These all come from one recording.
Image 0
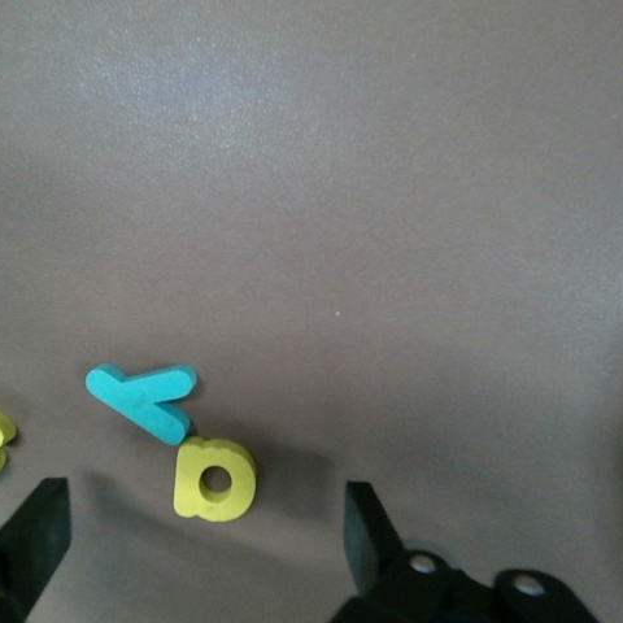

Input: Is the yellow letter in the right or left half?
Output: left
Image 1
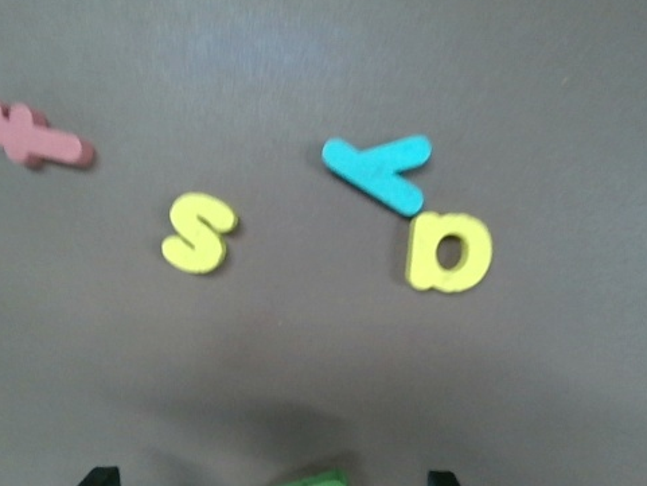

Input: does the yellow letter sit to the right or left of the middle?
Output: right
